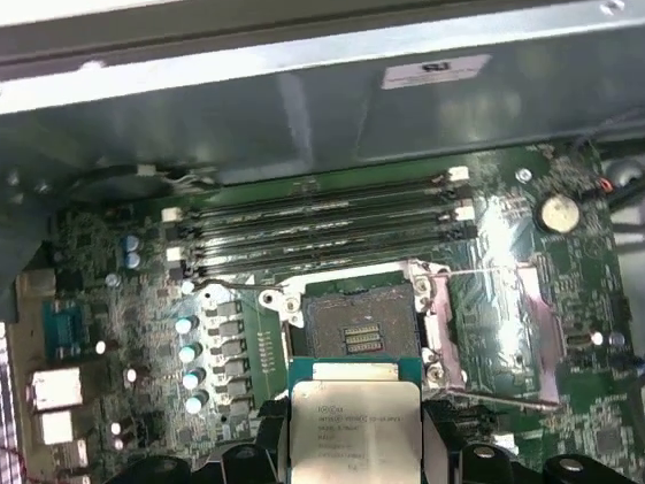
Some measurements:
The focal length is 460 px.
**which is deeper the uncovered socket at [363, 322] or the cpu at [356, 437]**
Looks like the uncovered socket.

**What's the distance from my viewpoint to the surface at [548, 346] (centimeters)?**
The camera is 24.1 centimeters from the surface at [548, 346].

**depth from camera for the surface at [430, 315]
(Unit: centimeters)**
The depth is 23.7 centimeters.

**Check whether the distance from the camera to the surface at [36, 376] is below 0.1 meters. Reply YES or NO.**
NO

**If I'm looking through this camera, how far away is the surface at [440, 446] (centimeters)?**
11.8 centimeters or so.

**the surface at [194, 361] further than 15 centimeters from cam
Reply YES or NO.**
YES

